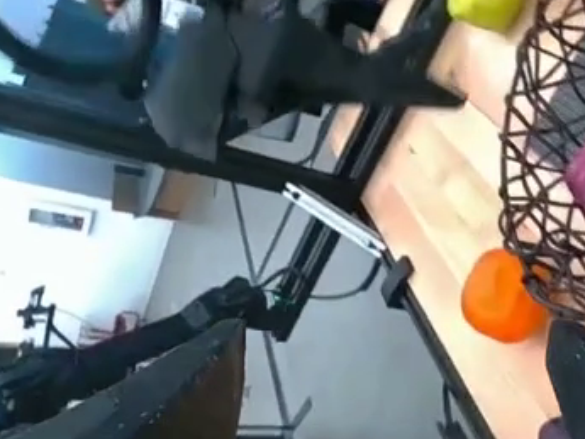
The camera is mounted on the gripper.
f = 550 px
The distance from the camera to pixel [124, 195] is 6.123 m.
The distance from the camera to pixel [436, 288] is 0.568 m.
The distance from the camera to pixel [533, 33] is 0.352 m.
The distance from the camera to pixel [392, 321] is 2.117 m.
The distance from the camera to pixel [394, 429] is 1.955 m.
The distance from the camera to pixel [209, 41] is 0.179 m.
